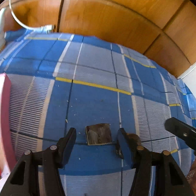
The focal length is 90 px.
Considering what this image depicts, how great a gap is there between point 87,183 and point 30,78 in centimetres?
20.8

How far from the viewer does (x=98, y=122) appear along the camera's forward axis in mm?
150

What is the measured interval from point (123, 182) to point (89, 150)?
0.299 feet

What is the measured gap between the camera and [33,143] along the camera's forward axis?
0.323 feet

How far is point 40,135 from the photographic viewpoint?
0.355ft

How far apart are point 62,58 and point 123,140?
0.205m

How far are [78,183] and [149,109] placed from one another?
0.220m

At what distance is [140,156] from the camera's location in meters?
0.061

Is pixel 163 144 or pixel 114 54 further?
pixel 114 54

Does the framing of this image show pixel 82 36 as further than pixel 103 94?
Yes

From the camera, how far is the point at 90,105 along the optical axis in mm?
160

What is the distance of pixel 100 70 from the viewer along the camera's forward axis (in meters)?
0.209

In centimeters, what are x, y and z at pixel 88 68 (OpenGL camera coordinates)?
(-2.1, 6.6, -20.0)

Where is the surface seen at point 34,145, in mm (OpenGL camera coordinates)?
(-91, -66, -97)

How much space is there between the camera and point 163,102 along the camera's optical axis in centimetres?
24.9

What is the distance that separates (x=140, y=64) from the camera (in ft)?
0.990
